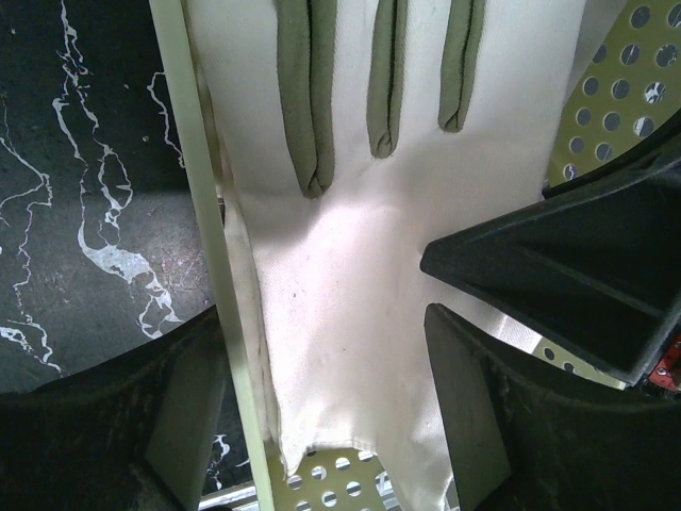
- Along the viewing direction, how far away is pixel (158, 119) in inches? Roughly is fine. Digits only.
= 7
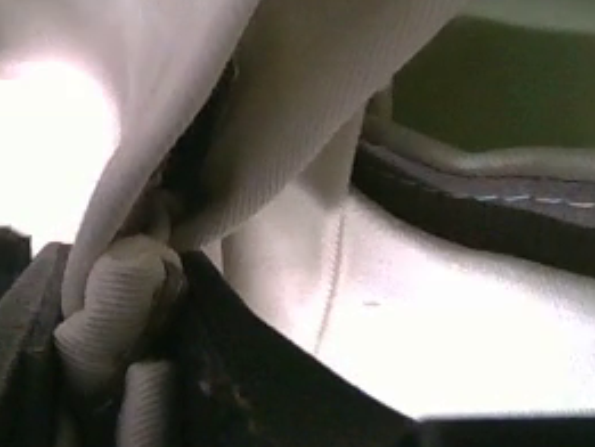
- Along the viewing direction, how far away is pixel (17, 156) in inches? Roughly is fine. Digits only.
= 6
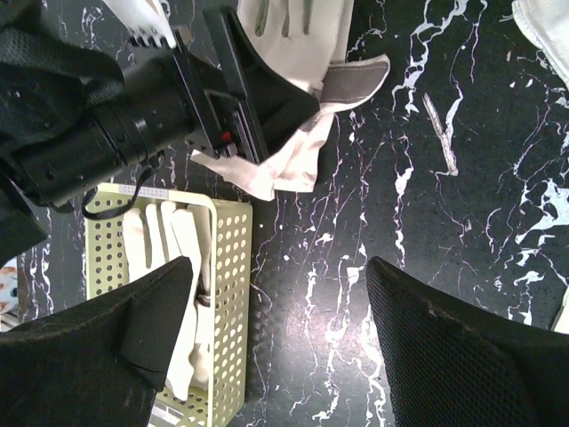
- Along the viewing direction, how far away is pixel (392, 323) in inches? Roughly is fine. Digits only.
= 4
